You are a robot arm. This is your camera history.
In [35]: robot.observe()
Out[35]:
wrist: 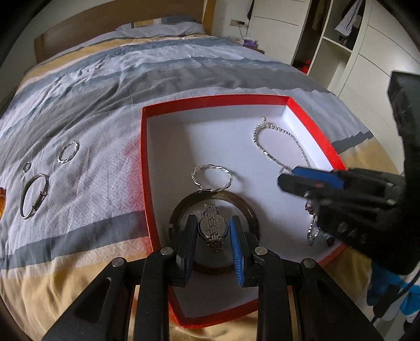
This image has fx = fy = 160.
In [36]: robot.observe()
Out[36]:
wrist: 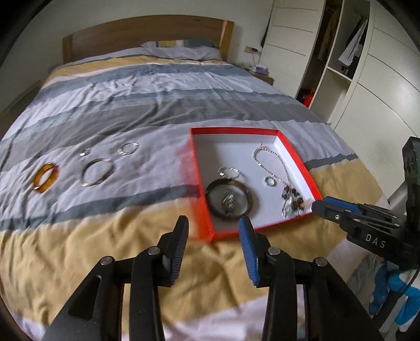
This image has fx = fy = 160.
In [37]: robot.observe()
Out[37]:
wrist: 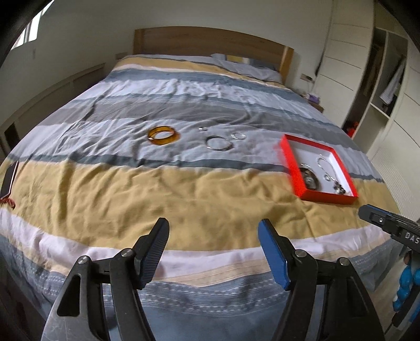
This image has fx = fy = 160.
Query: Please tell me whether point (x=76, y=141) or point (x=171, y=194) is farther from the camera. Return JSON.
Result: {"result": "point (x=76, y=141)"}
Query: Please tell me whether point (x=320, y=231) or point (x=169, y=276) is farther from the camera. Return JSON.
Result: {"result": "point (x=320, y=231)"}
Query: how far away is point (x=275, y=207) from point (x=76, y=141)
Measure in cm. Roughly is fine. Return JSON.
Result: {"result_cm": 51}
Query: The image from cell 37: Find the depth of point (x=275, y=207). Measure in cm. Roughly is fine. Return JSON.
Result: {"result_cm": 27}
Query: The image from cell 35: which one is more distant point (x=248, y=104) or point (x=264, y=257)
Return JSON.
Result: {"result": "point (x=248, y=104)"}
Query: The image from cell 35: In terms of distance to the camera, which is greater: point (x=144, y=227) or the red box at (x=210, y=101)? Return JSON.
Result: {"result": "red box at (x=210, y=101)"}
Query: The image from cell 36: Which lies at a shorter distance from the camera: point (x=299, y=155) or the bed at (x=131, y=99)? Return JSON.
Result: {"result": "point (x=299, y=155)"}
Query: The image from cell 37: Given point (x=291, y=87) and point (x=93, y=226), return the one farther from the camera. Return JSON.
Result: {"result": "point (x=291, y=87)"}
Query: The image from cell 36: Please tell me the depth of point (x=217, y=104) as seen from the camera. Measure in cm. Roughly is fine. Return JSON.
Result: {"result_cm": 47}
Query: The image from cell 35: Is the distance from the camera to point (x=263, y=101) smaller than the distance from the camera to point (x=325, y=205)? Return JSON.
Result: {"result": false}
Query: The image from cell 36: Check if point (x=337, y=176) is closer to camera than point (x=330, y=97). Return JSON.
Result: {"result": true}
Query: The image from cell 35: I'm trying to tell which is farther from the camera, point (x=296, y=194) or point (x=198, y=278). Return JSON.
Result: {"result": "point (x=296, y=194)"}
